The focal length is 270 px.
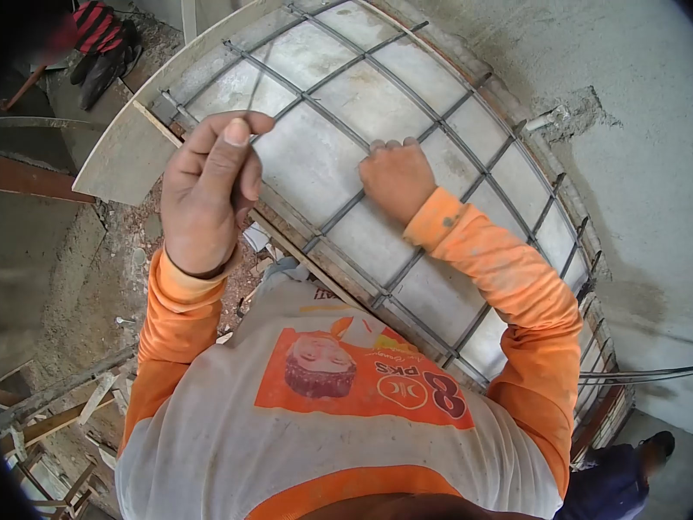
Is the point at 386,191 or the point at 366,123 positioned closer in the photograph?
the point at 386,191

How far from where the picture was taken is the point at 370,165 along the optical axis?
0.277m

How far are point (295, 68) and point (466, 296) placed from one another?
473 millimetres

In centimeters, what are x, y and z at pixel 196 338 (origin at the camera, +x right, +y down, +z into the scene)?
(-15.5, 7.9, 23.4)

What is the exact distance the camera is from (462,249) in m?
0.244

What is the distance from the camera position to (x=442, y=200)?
0.248m

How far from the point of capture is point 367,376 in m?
0.201

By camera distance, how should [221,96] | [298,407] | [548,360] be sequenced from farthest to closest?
1. [221,96]
2. [548,360]
3. [298,407]

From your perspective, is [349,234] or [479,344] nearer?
[349,234]

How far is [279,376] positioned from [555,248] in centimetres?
57.5

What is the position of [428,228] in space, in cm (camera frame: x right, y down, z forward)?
(8.0, -3.2, 25.2)

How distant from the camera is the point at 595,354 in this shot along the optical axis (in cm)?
64.5

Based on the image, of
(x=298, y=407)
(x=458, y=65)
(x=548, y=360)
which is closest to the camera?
(x=298, y=407)

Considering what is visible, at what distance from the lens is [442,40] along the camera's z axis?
1.274ft

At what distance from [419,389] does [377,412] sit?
5.0 centimetres

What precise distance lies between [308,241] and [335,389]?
8.72 inches

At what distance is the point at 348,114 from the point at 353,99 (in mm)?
31

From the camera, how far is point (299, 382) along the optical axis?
174 millimetres

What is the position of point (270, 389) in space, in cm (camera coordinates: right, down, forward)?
(-5.4, 8.9, 16.4)

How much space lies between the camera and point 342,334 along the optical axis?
28.3 cm

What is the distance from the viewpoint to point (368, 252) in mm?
380

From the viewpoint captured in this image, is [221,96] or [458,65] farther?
[458,65]

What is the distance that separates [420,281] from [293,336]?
230mm
